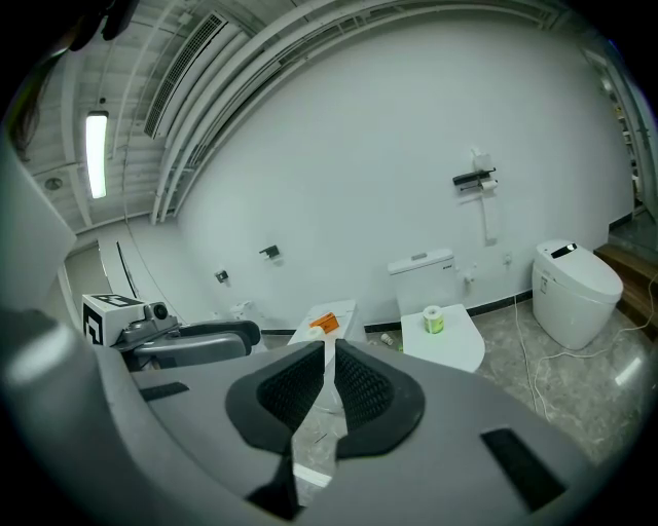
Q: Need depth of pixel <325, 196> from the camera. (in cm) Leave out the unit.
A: 115.4
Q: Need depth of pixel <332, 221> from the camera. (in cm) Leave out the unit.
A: 120.2
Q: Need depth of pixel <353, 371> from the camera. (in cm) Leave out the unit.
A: 8.1
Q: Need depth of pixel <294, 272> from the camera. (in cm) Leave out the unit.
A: 150.7
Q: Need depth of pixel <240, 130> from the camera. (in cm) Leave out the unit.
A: 119.6
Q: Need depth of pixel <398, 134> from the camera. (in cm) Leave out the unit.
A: 81.9
